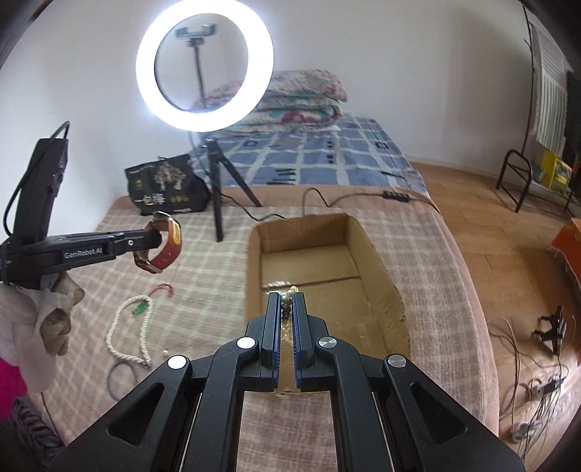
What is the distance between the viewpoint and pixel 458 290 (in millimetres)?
273

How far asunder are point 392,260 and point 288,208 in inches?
9.77

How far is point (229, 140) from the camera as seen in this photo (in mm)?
1021

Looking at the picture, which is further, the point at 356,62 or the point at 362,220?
the point at 356,62

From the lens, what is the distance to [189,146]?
1029mm

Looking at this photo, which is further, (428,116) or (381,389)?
(428,116)

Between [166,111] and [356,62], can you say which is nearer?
[166,111]

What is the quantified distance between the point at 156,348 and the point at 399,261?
1.370ft

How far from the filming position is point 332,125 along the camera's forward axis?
39.76 inches

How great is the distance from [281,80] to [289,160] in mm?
476

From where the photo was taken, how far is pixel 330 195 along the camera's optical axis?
51.7cm

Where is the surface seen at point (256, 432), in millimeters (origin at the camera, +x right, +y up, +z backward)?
(-34, -217, -183)

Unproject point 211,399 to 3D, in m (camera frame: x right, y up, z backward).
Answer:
(-0.022, -0.046, -0.051)

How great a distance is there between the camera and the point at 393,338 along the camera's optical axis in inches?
8.92

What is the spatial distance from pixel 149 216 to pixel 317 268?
19.09 inches

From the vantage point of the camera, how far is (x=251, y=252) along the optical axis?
32.8 cm

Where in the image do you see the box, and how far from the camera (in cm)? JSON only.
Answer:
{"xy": [378, 261], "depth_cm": 27.9}

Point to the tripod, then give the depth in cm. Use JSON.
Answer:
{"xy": [218, 203], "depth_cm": 42.6}

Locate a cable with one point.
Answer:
(321, 196)

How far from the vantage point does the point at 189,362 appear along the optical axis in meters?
0.067
